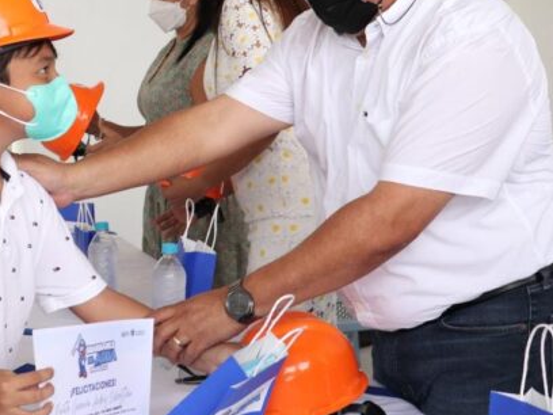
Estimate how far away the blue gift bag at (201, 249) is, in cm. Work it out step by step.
Edges: (194, 203), (190, 297)
Real span ≈ 21.6 cm
Span in pixels = √((194 − 190)² + (297 − 203)²) = 94 px
Focal length ≈ 1080 px
Depth = focal length × real span / span in pixels = 1080 × 21.6 / 94 = 248.2 cm
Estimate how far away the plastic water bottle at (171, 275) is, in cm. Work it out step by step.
Edges: (169, 241), (169, 305)
Real span ≈ 14.3 cm
Span in pixels = 305 − 241 = 64 px
Depth = focal length × real span / span in pixels = 1080 × 14.3 / 64 = 241.3 cm
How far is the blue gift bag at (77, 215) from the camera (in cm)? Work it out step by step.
Edges: (59, 212), (95, 212)
Real span ≈ 12.1 cm
Span in pixels = 95 − 59 = 36 px
Depth = focal length × real span / span in pixels = 1080 × 12.1 / 36 = 363.0 cm
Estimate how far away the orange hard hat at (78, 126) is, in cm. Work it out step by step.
Edges: (101, 81), (63, 160)
Real span ≈ 20.3 cm
Span in pixels = √((101 − 63)² + (160 − 81)²) = 88 px
Depth = focal length × real span / span in pixels = 1080 × 20.3 / 88 = 249.1 cm
